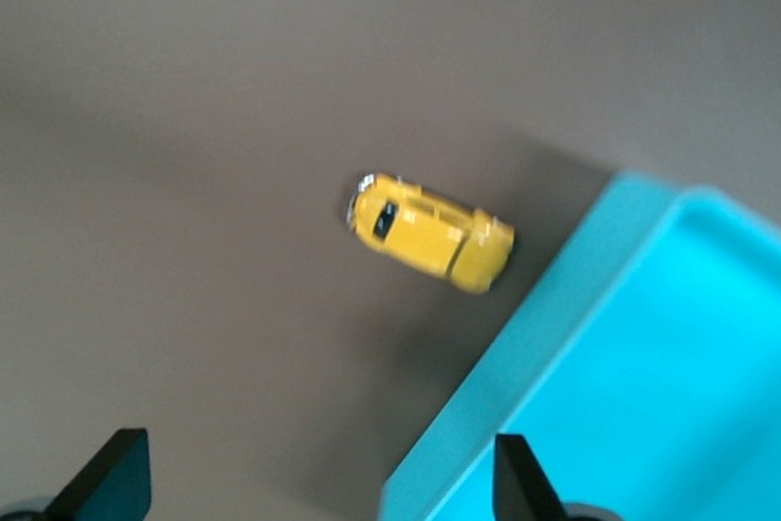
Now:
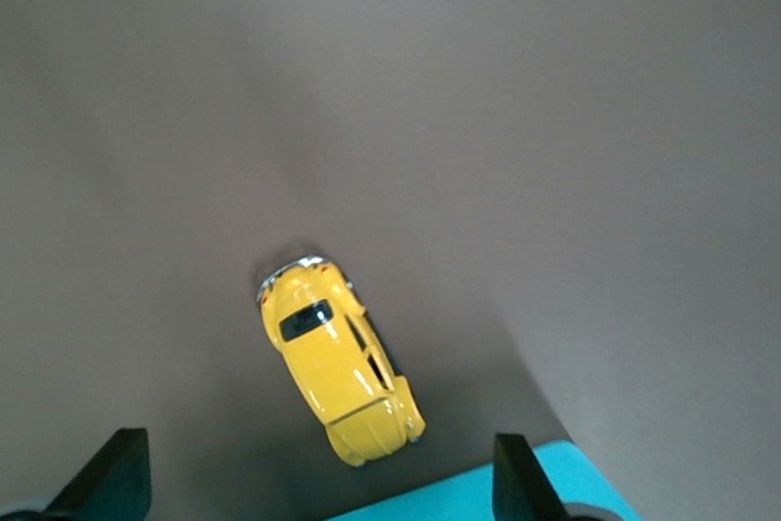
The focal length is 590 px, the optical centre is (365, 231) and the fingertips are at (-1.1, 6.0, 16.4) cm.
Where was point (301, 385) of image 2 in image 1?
[413, 263]
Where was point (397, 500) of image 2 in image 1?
[531, 294]
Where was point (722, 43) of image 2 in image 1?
out of view
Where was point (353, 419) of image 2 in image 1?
[459, 263]
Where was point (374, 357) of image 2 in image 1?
[445, 212]
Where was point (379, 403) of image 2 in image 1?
[467, 238]
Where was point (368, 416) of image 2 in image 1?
[469, 253]
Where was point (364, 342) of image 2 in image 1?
[431, 207]
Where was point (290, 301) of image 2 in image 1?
[369, 216]
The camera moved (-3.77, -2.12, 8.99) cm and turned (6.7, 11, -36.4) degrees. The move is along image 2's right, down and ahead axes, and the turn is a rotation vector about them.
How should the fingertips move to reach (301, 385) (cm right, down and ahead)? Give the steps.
Same point in image 1: (413, 263)
Lens distortion: small
Without the rotation = (413, 263) rotated by (-6.7, -11, 36.4) degrees = (256, 316)
Disparity in y = 316 - 385 = -69 px
Pixels from centre = 316 - 231 = 85 px
Depth = (focal length × move down - pixels from centre × move ahead) / disparity = (590 × (-2.12) - 85 × 8.99) / (-69) = (-1250.8 - 764.15) / (-69) = -2014.95 / (-69) = 29.2 cm
Right of the camera = (x - centre x) × depth / focal length = (301 - 365) × 29.2 / 590 = -3.2 cm
Down from the camera = (y - centre y) × depth / focal length = (385 - 231) × 29.2 / 590 = 7.6 cm
Offset = (right, down, depth) - fingertips = (-3.2, 7.6, 29.2) - (-1.1, 6.0, 16.4) = (-2.1, 1.6, 12.8) cm
Between the fingers? no
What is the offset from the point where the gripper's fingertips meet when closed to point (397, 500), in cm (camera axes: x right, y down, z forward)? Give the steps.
Same point in image 1: (531, 294)
Lens distortion: small
Without the rotation = (531, 294) rotated by (-6.7, -11, 36.4) degrees = (333, 410)
Disparity in y = 410 - 500 = -90 px
Pixels from centre = 410 - 231 = 179 px
Depth = (focal length × move down - pixels from centre × move ahead) / disparity = (590 × (-2.12) - 179 × 8.99) / (-90) = (-1250.8 - 1609.21) / (-90) = -2860.01 / (-90) = 31.8 cm
Right of the camera = (x - centre x) × depth / focal length = (397 - 365) × 31.8 / 590 = 1.7 cm
Down from the camera = (y - centre y) × depth / focal length = (500 - 231) × 31.8 / 590 = 14.5 cm
Offset = (right, down, depth) - fingertips = (1.7, 14.5, 31.8) - (-1.1, 6.0, 16.4) = (2.8, 8.5, 15.4) cm
Between the fingers? no
